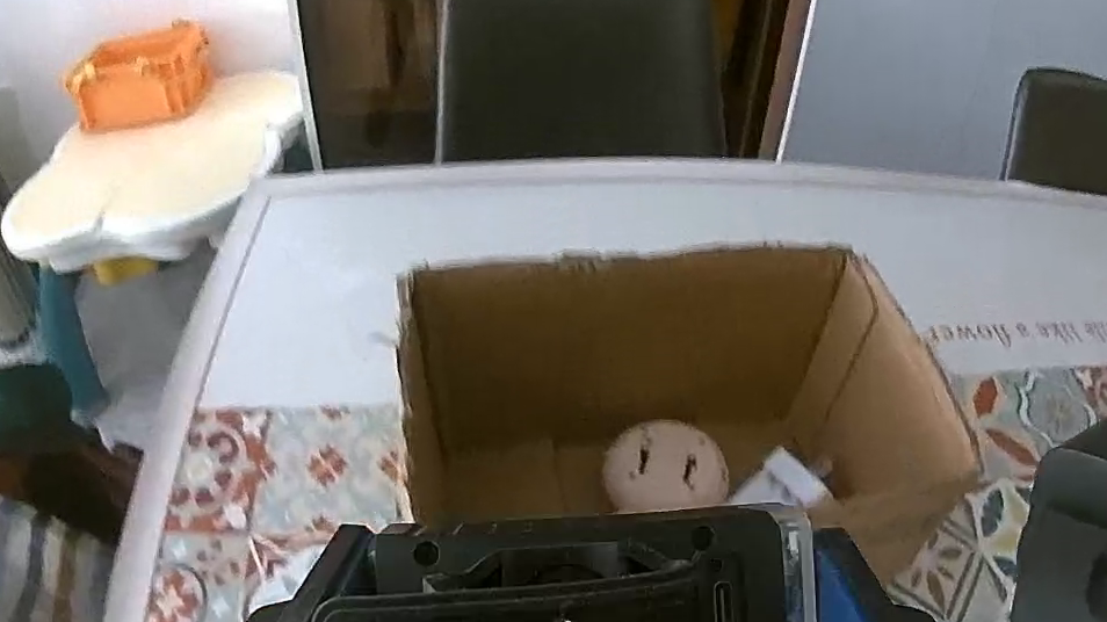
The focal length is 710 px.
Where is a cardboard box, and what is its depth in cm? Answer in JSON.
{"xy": [525, 363], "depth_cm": 37.4}
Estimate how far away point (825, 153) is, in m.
1.19
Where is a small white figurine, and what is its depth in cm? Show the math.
Location: (659, 463)
Opposite edges: (604, 469), (724, 461)
Apparent span = √((724 − 604)² + (469 − 461)²) = 120 px
Real span ≈ 6.7 cm
Depth = focal length × real span / apparent span = 710 × 6.7 / 120 = 39.6 cm
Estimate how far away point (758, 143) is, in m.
1.30
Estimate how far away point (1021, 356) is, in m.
0.53
